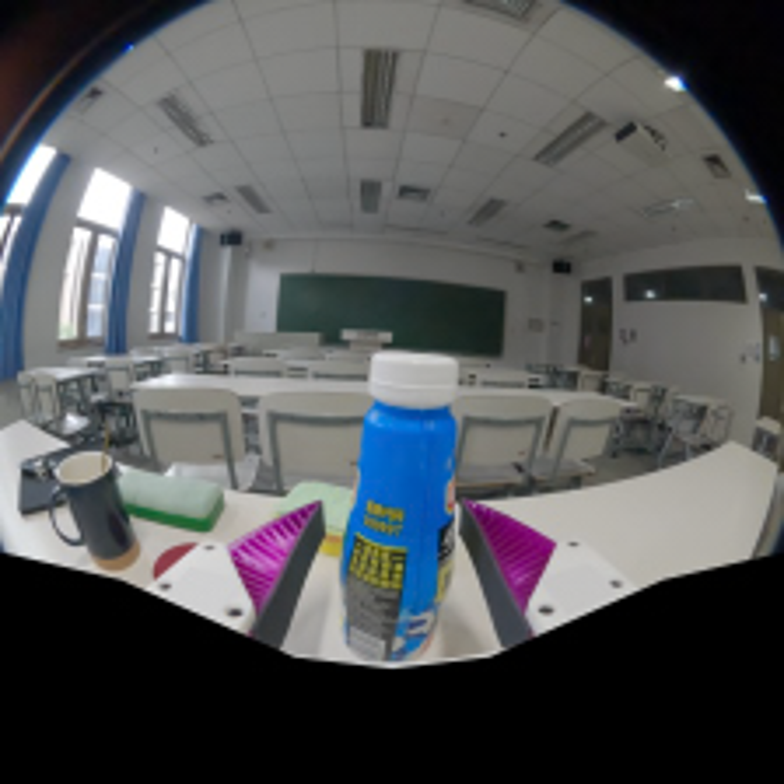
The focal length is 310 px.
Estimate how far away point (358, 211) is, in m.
4.299
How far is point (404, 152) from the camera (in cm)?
247.1
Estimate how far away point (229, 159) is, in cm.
223.5
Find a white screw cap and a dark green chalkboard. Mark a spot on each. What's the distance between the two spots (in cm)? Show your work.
White screw cap: pixel (414, 379), depth ≈ 11.7 cm
Dark green chalkboard: pixel (390, 306), depth ≈ 572.5 cm
Difference in the image plane ≈ 161.7 cm
Depth difference = 572.5 - 11.7 = 560.8 cm
Straight-line distance = √(difference in the image plane² + depth difference²) = √(161.7² + 560.8²) = 583.6 cm
